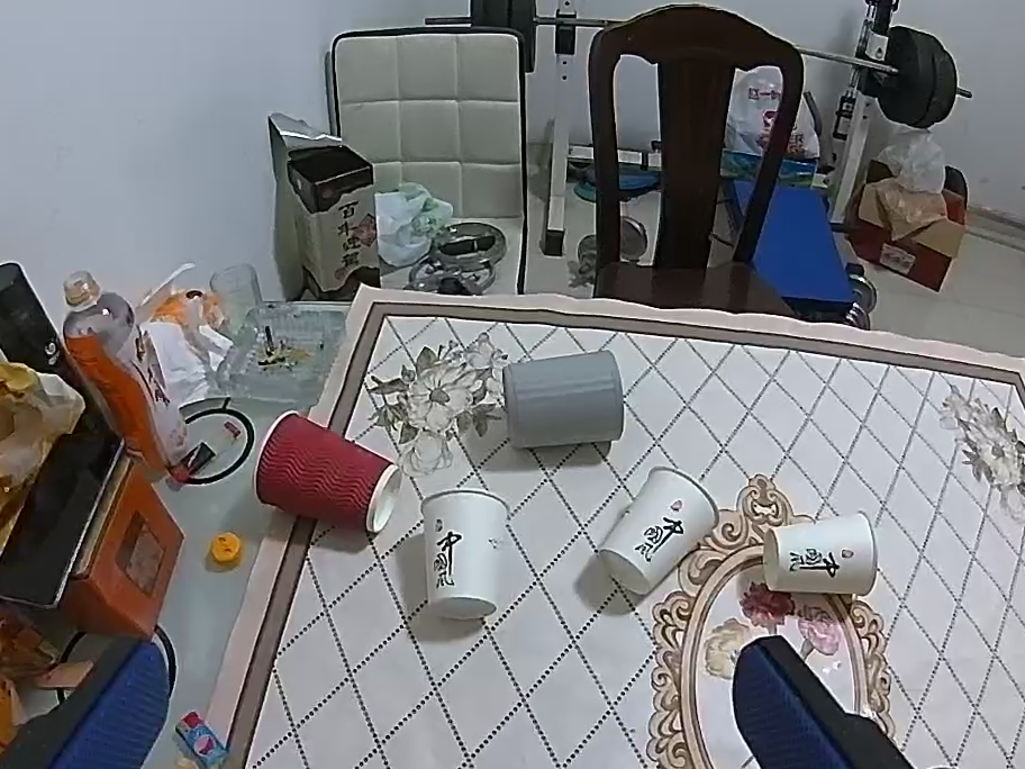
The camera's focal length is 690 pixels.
I'm curious how wide the grey cup at (555,399) is. A rough figure will do. Answer: around 4 inches
real length of the white paper cup at (668,521)? A rough figure will do. Answer: around 4 inches
Looking at this photo, what's the depth of the padded white seat at (431,105)? A rough figure will do. Answer: around 53 inches
Depth estimate for the white paper cup at (668,521), please. A rough figure will do. Answer: around 21 inches
